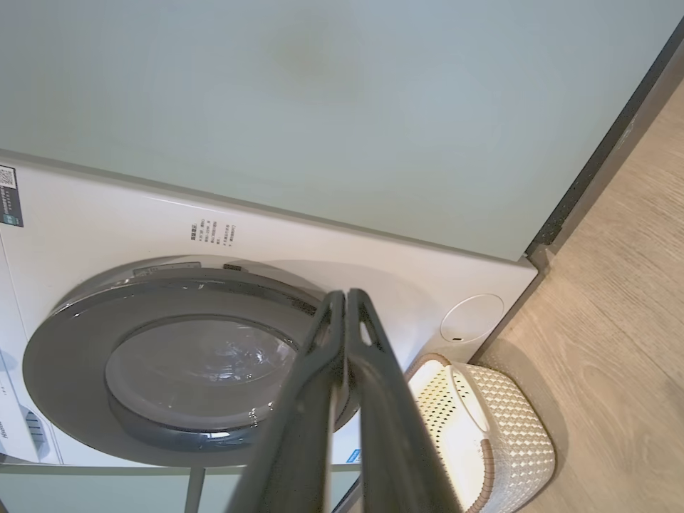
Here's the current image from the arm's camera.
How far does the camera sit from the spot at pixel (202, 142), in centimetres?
32.9 centimetres.
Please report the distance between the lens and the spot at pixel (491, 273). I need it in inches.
19.6 inches.
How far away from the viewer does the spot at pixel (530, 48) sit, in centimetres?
33.0 centimetres.
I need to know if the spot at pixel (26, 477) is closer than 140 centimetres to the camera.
Yes.
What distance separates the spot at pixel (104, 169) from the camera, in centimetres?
32.6 centimetres.
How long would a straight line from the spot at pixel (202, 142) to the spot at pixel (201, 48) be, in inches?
3.1 inches.
